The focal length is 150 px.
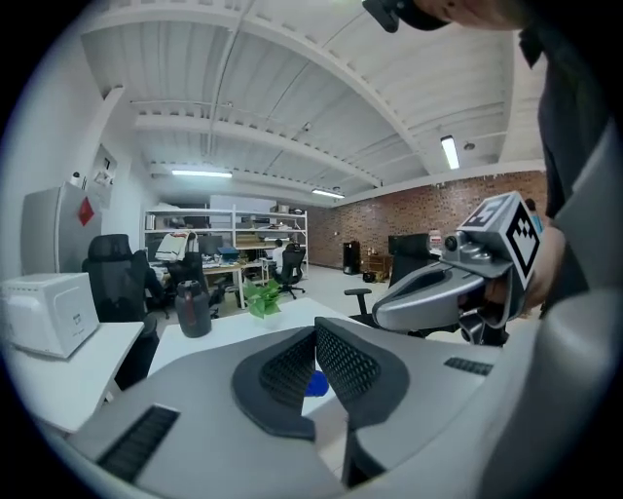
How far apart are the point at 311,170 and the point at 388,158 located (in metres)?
1.84

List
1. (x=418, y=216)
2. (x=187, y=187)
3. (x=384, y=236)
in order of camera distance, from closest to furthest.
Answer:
(x=187, y=187), (x=418, y=216), (x=384, y=236)

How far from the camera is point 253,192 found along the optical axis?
363.9cm

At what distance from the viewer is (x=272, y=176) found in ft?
11.74

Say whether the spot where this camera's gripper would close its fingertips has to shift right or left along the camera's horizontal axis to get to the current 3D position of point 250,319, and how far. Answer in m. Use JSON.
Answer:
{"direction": "left", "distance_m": 0.314}

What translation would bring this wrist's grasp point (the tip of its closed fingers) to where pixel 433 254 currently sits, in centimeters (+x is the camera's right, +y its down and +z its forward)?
(76.8, 0.3, 68.3)

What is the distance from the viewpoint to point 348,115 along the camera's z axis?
5.475 feet

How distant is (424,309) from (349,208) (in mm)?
5287

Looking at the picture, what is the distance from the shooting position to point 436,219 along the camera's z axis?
2.89m

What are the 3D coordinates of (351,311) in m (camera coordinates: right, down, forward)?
(0.612, 1.046, 2.194)

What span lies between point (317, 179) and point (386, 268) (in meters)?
3.18

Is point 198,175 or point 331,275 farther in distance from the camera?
point 331,275

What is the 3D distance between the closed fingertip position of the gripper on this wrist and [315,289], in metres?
3.29

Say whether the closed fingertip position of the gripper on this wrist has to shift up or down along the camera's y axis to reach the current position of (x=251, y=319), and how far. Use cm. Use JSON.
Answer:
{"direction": "down", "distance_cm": 30.1}

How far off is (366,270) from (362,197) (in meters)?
2.38

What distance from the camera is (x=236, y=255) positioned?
2.48 meters

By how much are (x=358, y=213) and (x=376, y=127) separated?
3.07 meters

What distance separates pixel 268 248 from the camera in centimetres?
345.1

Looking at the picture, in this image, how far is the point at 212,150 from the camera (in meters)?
2.15

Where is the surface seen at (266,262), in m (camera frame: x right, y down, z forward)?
(-1.034, 0.359, 3.097)

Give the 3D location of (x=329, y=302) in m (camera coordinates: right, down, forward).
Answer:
(0.287, 1.024, 2.550)

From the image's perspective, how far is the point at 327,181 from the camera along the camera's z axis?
413.7 centimetres

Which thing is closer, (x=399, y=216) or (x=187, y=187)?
(x=187, y=187)

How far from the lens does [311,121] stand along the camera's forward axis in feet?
5.92

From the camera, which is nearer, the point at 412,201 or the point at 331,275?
the point at 412,201

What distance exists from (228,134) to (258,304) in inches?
94.83

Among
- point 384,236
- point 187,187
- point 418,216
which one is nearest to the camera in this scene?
point 187,187
